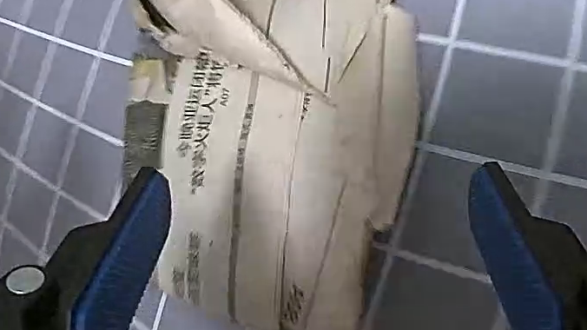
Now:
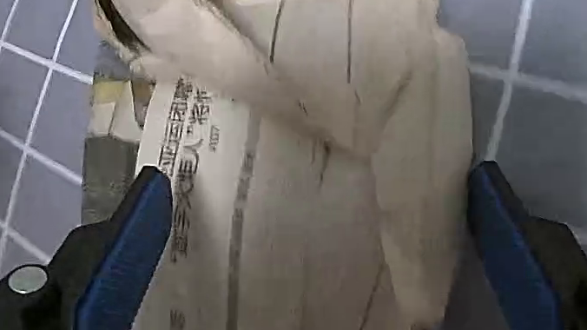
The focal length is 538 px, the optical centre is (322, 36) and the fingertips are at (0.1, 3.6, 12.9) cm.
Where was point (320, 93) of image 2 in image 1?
[302, 58]
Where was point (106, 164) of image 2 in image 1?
[143, 125]
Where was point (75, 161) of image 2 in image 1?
[118, 126]
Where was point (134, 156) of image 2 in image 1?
[164, 116]
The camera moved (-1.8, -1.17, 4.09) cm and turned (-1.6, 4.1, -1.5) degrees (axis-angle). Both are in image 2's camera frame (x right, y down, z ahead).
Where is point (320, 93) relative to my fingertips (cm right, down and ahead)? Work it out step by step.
In image 1: (302, 58)
Lens distortion: small
Corrected for the turn = (302, 58) rotated by (1.6, -4.1, 1.5) degrees = (263, 42)
Shift in x = 263 − 320 = -57 px
Pixels from centre = 263 − 322 = -59 px
Depth = (focal length × move right − pixels from centre × move ahead) ÷ shift = (538 × (-1.8) − (-59) × 4.09) ÷ (-57) = (-968.4 − (-241.31)) ÷ (-57) = -727.09 ÷ (-57) = 12.8 cm
Right of the camera = (x − centre x) × depth ÷ focal length = (320 − 322) × 12.8 ÷ 538 = 0.0 cm
Down from the camera = (y − centre y) × depth ÷ focal length = (93 − 36) × 12.8 ÷ 538 = 1.4 cm
Offset = (right, down, depth) − fingertips = (0.0, 1.4, 12.8) − (0.1, 3.6, 12.9) = (-0.1, -2.2, -0.1) cm
Is that point where the fingertips would close? no
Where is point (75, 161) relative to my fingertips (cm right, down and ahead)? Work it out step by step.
In image 1: (118, 126)
Lens distortion: too large to triangulate
Depth ≈ 16.5 cm
Right of the camera ≈ -8.4 cm
Down from the camera ≈ 4.2 cm
Offset = (right, down, depth) − fingertips = (-8.4, 4.2, 16.5) − (0.1, 3.6, 12.9) = (-8.5, 0.6, 3.6) cm
Is that point where the fingertips would close? no
